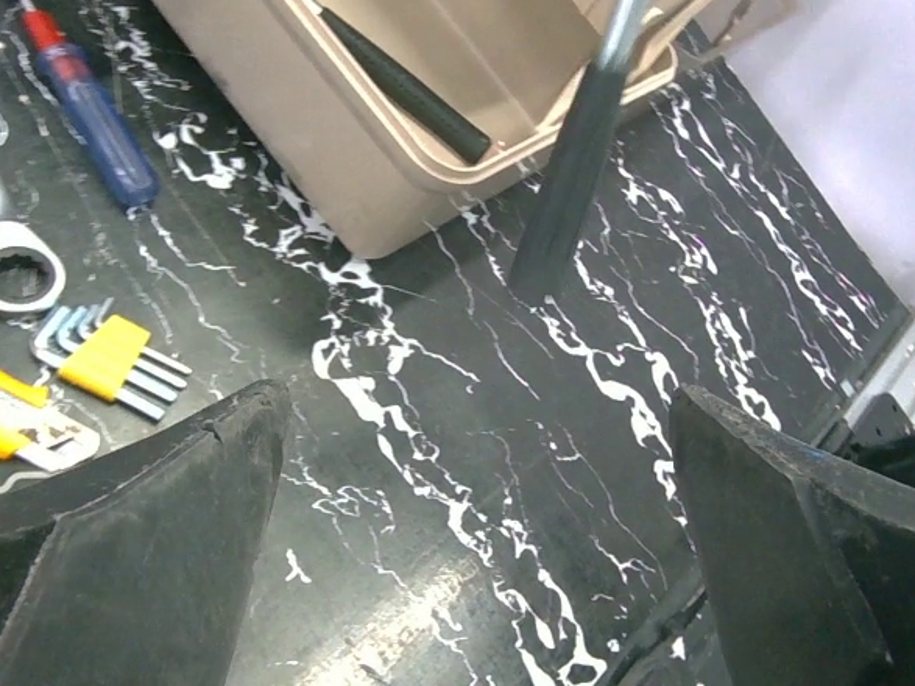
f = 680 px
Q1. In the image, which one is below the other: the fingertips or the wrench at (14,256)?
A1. The fingertips.

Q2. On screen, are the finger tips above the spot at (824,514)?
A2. Yes.

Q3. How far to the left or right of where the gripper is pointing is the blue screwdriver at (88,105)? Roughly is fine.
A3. Left by 18 centimeters.

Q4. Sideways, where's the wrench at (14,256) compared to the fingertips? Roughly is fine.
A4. Left by 19 centimeters.

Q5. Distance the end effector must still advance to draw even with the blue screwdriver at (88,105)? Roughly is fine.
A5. 19 centimeters.

